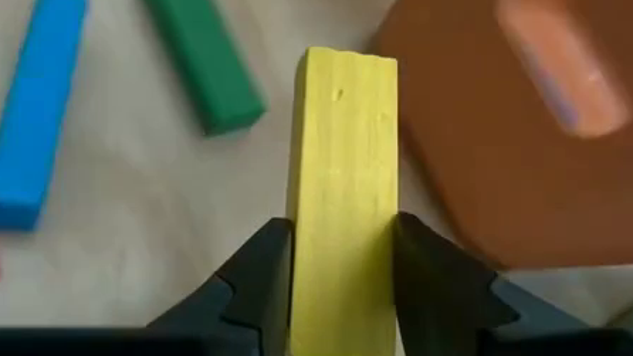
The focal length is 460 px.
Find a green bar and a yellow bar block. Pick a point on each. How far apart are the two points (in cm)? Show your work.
Green bar: at (210, 65), depth ≈ 17.7 cm
Yellow bar block: at (342, 182), depth ≈ 10.5 cm
Gap across the image ≈ 5.9 cm
Depth gap = 17.7 - 10.5 = 7.2 cm
Straight-line distance = √(gap across the image² + depth gap²) = √(5.9² + 7.2²) = 9.3 cm
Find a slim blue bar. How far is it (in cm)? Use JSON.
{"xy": [24, 151], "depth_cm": 12.4}
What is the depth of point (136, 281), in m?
0.146
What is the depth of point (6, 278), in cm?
12.9
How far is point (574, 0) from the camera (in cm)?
14.4
